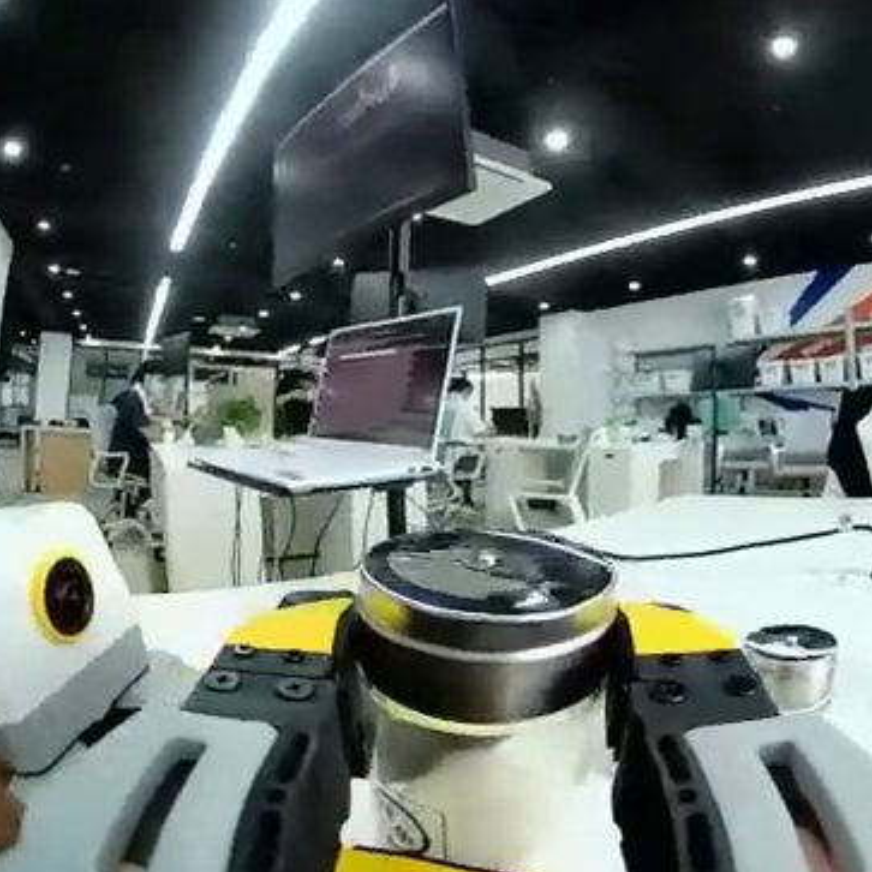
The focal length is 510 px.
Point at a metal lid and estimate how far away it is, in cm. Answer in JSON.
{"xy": [784, 642], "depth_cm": 16.0}
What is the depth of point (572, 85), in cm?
273.2
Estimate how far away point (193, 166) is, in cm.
323.6
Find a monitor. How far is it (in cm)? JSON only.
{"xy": [383, 368], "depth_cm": 84.7}
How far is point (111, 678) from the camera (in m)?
0.101
